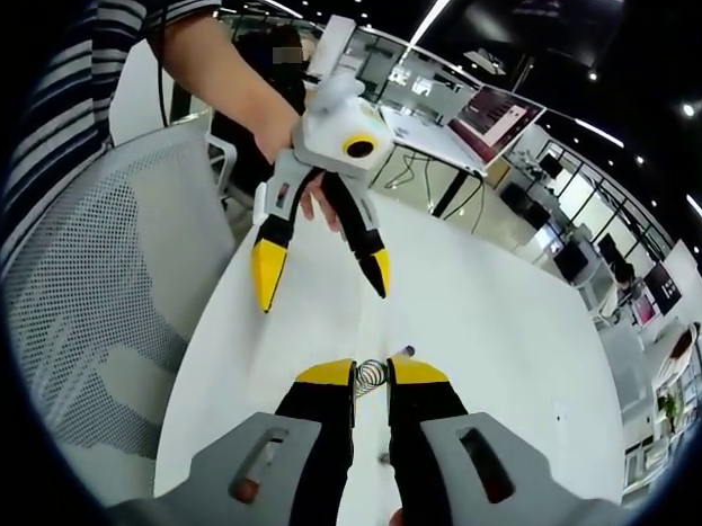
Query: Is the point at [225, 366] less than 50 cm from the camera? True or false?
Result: true
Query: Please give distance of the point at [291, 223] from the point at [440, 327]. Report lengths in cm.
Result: 25.8
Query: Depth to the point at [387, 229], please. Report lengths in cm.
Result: 44.2
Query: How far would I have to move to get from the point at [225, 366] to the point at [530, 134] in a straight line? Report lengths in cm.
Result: 621.0
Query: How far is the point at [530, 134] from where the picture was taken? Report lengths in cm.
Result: 368.1
